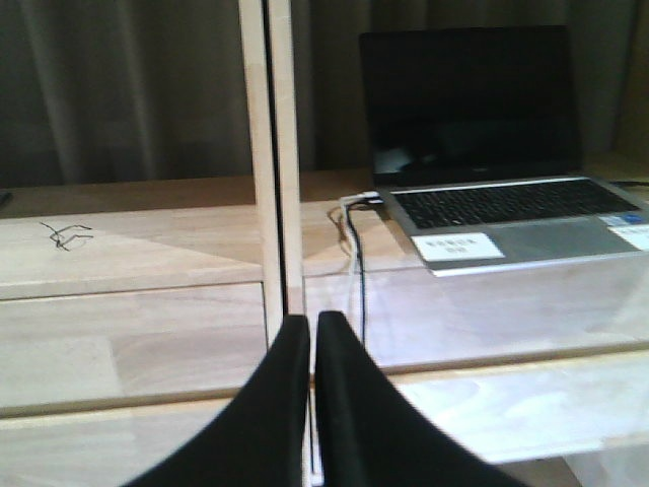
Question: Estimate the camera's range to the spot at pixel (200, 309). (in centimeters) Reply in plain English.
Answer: The distance from the camera to the spot at pixel (200, 309) comes out to 52.5 centimetres.

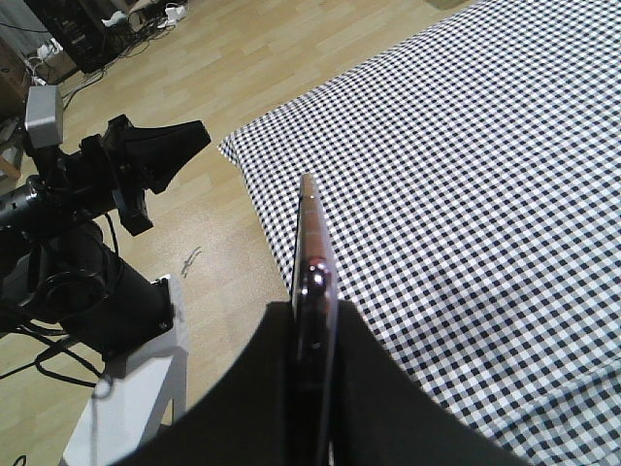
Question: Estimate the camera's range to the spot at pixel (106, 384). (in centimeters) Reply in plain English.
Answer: The distance from the camera to the spot at pixel (106, 384) comes out to 56.0 centimetres.

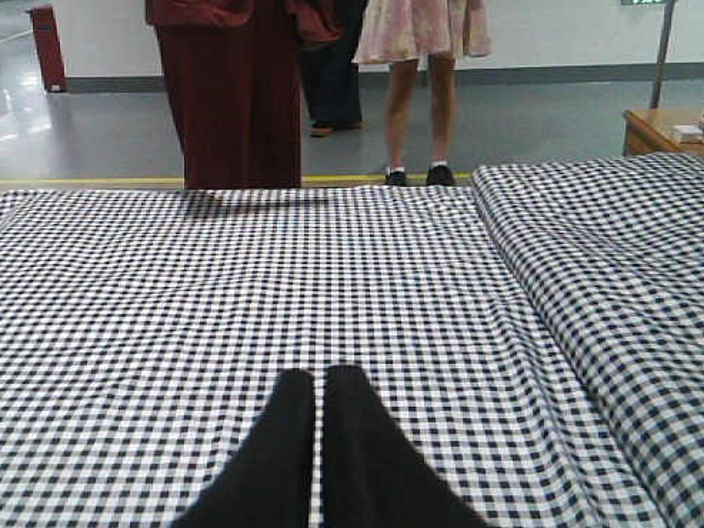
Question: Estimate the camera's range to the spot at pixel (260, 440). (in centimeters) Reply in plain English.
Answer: The distance from the camera to the spot at pixel (260, 440) comes out to 10.7 centimetres.

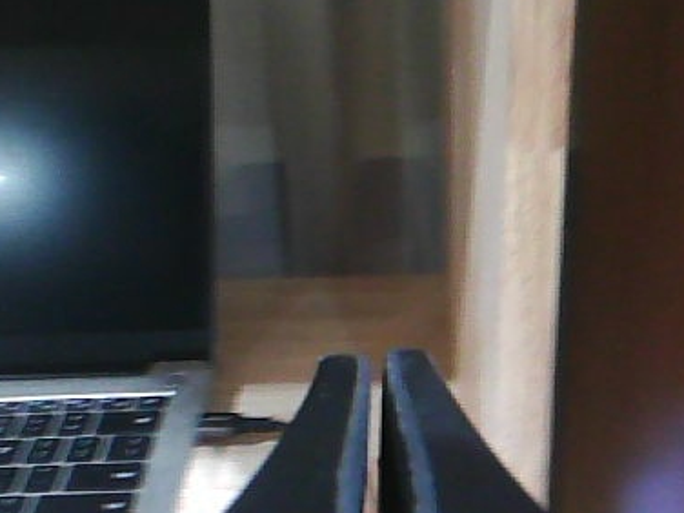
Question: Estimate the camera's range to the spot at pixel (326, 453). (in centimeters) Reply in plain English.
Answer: The distance from the camera to the spot at pixel (326, 453) comes out to 9.0 centimetres.

